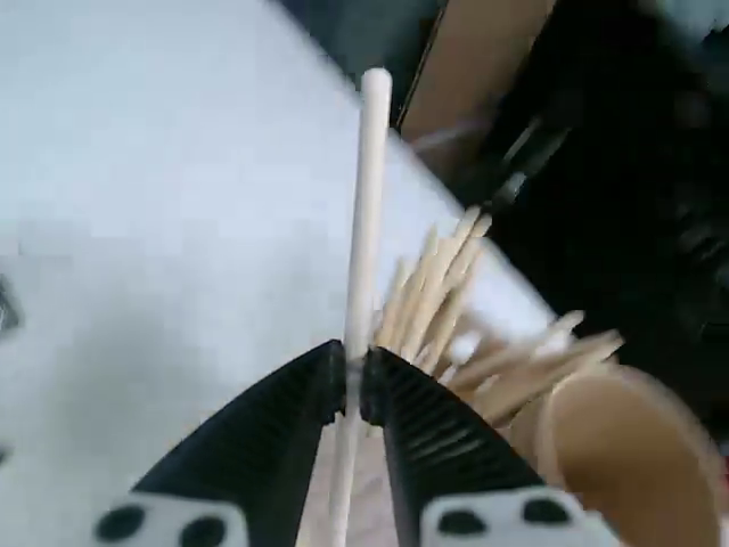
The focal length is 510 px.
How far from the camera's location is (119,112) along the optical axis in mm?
412

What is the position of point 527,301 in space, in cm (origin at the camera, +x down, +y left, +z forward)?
(2.6, -14.1, 47.7)

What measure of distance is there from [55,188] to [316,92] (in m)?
0.260

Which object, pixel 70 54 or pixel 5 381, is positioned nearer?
pixel 5 381

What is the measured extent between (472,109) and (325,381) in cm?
138.7

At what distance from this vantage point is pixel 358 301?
0.443ft

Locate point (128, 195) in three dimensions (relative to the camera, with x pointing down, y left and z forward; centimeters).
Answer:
(-5.7, 18.0, 37.6)

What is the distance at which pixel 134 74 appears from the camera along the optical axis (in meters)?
0.440

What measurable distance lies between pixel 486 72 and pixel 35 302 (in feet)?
4.019

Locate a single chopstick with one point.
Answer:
(368, 218)

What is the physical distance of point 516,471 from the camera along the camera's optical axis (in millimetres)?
91

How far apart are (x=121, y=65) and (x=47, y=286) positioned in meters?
0.222

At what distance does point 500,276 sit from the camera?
47.9cm

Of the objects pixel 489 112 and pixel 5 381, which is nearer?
pixel 5 381

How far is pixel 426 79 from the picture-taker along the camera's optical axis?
3.665 ft

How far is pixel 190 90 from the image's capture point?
1.488 ft

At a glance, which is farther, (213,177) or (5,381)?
(213,177)

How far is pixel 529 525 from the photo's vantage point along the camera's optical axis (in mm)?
75
